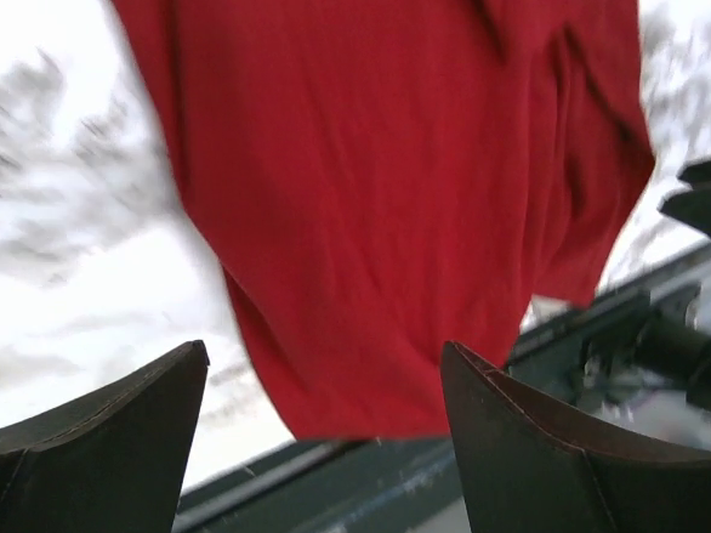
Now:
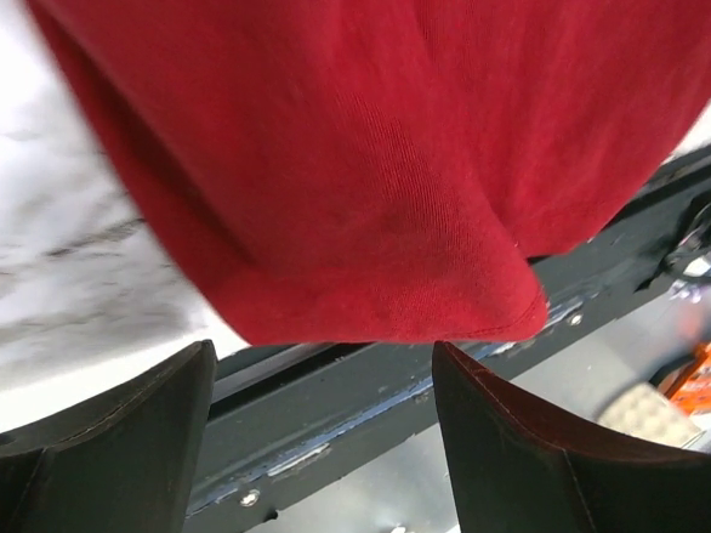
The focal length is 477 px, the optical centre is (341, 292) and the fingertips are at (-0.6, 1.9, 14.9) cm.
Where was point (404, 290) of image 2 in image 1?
[378, 397]
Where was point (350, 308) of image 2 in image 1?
[349, 409]
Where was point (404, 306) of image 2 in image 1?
[380, 407]
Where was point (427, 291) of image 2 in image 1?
[391, 398]
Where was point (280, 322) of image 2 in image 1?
[312, 419]
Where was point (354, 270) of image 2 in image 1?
[349, 385]
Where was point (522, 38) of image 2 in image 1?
[422, 268]
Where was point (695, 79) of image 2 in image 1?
[518, 281]
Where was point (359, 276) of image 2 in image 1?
[352, 389]
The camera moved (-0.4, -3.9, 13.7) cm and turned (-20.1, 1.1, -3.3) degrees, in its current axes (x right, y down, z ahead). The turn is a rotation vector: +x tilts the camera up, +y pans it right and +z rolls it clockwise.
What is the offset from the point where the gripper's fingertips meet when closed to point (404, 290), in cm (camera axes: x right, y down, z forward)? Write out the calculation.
In image 1: (378, 397)
Lens distortion: small
Corrected for the turn = (378, 397) rotated by (20.1, -1.1, 3.3) degrees = (367, 229)
Parallax in y = 229 − 290 = -61 px
Pixels from centre = 229 − 292 = -63 px
Depth = (focal length × move down − pixels from centre × move ahead) / parallax = (477 × (-3.9) − (-63) × 13.7) / (-61) = (-1860.3 − (-863.1)) / (-61) = -997.2 / (-61) = 16.3 cm
Right of the camera = (x − centre x) × depth / focal length = (404 − 341) × 16.3 / 477 = 2.2 cm
Down from the camera = (y − centre y) × depth / focal length = (290 − 292) × 16.3 / 477 = -0.1 cm
From the fingertips = (right, down, depth) − fingertips = (2.2, -0.1, 16.3) − (-0.6, 1.9, 14.9) = (2.8, -2.0, 1.4) cm
Between the fingers? no
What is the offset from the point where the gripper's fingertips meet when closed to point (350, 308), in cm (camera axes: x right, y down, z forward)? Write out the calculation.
In image 1: (349, 409)
Lens distortion: small
Corrected for the turn = (349, 409) rotated by (20.1, -1.1, 3.3) degrees = (338, 239)
Parallax in y = 239 − 308 = -69 px
Pixels from centre = 239 − 292 = -53 px
Depth = (focal length × move down − pixels from centre × move ahead) / parallax = (477 × (-3.9) − (-53) × 13.7) / (-69) = (-1860.3 − (-726.1)) / (-69) = -1134.2 / (-69) = 16.4 cm
Right of the camera = (x − centre x) × depth / focal length = (350 − 341) × 16.4 / 477 = 0.3 cm
Down from the camera = (y − centre y) × depth / focal length = (308 − 292) × 16.4 / 477 = 0.6 cm
From the fingertips = (right, down, depth) − fingertips = (0.3, 0.6, 16.4) − (-0.6, 1.9, 14.9) = (0.9, -1.3, 1.5) cm
Between the fingers? no
